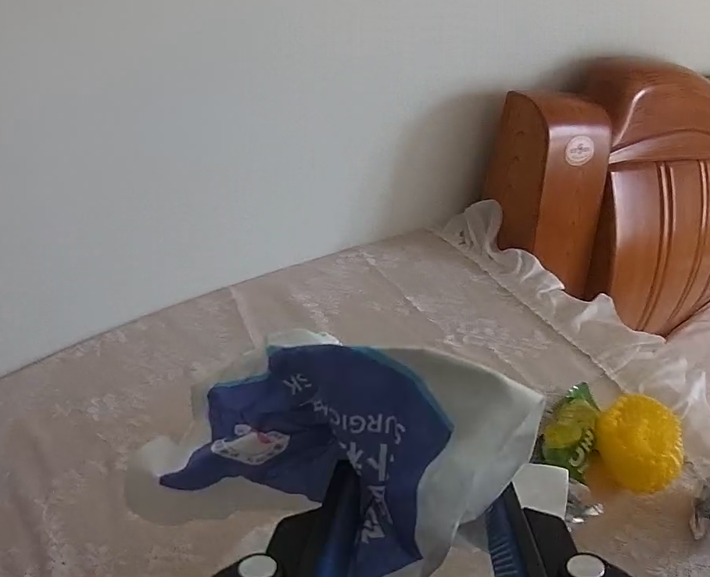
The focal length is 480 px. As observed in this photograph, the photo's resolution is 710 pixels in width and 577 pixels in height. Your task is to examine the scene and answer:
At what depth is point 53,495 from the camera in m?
0.289

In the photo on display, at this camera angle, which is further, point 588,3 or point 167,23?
point 588,3

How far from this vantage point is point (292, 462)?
11.9cm

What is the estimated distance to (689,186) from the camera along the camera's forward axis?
68.2 cm

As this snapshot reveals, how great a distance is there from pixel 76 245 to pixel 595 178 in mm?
578

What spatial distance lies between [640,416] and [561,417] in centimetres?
6.4

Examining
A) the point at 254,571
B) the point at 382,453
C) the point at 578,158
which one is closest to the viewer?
the point at 254,571

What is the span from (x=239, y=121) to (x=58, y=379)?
28.5cm

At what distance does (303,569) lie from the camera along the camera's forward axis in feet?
0.236

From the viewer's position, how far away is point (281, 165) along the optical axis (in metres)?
0.459

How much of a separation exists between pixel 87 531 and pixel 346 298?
0.321 metres

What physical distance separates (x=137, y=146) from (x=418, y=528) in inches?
15.44

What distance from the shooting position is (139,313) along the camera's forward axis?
0.455 m

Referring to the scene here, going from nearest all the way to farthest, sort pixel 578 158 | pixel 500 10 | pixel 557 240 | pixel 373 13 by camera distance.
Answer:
pixel 373 13
pixel 500 10
pixel 578 158
pixel 557 240

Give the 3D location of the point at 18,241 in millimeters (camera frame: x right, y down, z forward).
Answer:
(-298, -54, 350)

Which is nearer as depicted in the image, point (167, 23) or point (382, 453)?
point (382, 453)

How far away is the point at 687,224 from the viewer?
70.4cm

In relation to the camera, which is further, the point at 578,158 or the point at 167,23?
the point at 578,158

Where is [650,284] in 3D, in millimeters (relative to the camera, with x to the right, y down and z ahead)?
(475, -21, 680)

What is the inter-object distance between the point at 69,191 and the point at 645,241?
728mm

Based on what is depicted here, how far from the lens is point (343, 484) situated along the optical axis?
9.7 cm

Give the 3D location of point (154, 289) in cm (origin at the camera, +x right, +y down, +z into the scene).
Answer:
(-20.0, -0.5, 45.3)

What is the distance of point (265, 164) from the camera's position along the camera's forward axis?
0.451 m
